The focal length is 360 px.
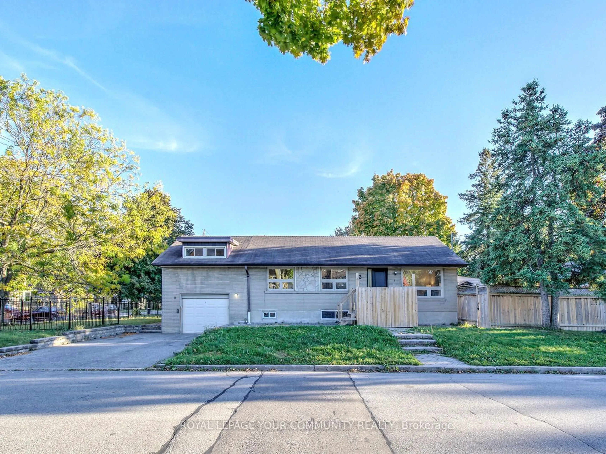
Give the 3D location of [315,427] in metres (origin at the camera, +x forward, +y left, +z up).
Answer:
(4.59, -0.16, -2.55)

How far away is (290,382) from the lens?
7.30m

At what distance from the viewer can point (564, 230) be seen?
1411 centimetres

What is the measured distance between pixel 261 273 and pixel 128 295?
17.0 metres

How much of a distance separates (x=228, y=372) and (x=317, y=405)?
3.54 metres

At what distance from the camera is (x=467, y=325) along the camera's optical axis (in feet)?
52.4

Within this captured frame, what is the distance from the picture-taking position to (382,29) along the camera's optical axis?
508 cm

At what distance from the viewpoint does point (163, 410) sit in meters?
5.31

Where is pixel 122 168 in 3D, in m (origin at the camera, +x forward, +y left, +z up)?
(17.48, 8.52, 2.78)

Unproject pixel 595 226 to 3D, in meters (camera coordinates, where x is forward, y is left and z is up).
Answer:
(13.59, -11.29, 0.00)

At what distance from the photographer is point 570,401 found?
580 centimetres

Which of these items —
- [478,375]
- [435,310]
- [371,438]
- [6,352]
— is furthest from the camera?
[435,310]

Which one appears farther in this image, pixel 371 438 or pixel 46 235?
pixel 46 235

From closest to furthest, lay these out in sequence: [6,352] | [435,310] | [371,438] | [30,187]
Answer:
[371,438] < [6,352] < [30,187] < [435,310]

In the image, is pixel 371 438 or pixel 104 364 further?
pixel 104 364

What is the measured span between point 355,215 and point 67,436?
32529 mm

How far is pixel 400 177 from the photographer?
1238 inches

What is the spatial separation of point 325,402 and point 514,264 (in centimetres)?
1274

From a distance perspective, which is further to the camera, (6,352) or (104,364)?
(6,352)

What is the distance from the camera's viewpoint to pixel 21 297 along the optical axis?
18.2 meters

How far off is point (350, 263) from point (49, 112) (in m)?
14.2

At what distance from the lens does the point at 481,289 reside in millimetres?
15578

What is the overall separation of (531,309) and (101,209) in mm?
19191
